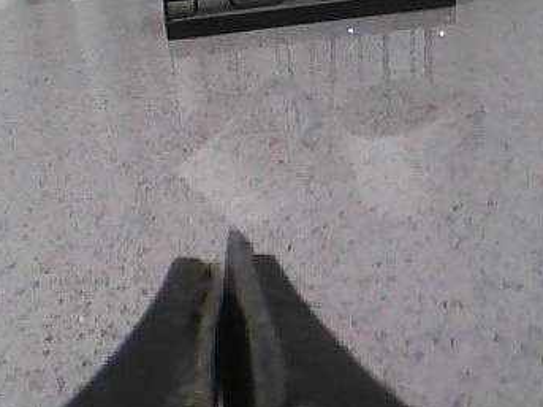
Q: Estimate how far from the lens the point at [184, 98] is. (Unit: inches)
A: Around 18.5 in.
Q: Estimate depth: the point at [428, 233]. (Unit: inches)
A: Around 12.3 in.
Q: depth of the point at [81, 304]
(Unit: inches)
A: Around 11.2 in.
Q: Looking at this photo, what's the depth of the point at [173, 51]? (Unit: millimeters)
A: Around 558 mm.
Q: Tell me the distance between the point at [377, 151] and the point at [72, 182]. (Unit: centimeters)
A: Around 15.0 cm.
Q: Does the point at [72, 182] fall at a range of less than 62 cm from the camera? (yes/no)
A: Yes.
